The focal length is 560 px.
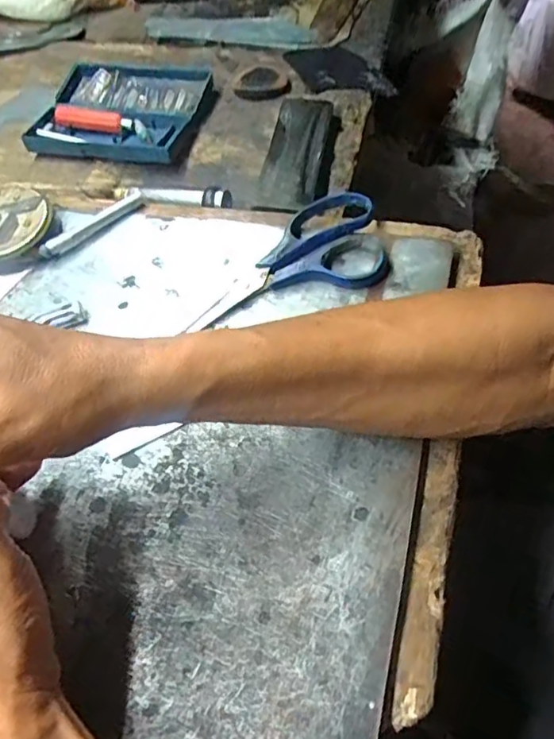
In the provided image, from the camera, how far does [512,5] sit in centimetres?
233.2

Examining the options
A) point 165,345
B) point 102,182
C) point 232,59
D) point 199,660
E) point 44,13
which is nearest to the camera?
point 165,345

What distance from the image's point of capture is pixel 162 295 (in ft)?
1.38

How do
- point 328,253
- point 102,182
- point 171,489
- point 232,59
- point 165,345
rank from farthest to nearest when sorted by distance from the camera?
1. point 232,59
2. point 102,182
3. point 328,253
4. point 171,489
5. point 165,345

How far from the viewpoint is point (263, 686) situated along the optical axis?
0.29 meters

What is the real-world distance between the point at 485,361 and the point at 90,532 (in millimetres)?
246

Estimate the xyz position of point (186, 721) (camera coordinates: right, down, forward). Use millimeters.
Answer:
(-46, 178, 286)

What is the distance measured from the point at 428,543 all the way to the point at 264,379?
13.9 cm

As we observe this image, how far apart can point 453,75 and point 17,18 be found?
638 mm

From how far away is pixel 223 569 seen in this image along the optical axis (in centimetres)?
32.0

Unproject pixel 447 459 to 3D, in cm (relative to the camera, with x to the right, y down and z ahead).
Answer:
(10.1, 5.4, 33.6)

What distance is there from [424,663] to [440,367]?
15.1 centimetres

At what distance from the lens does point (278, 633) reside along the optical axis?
0.981ft

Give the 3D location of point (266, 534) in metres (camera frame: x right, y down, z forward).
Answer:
(-0.006, 0.095, 0.326)

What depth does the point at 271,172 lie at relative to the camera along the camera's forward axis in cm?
49.7

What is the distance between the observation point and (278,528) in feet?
1.07

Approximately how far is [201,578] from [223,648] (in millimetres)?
38

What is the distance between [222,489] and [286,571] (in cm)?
6.2

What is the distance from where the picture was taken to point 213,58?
0.61 metres

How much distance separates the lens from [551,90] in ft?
5.83

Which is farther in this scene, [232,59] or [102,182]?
[232,59]

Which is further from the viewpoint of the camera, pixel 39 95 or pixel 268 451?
pixel 39 95

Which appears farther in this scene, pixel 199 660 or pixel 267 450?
pixel 267 450
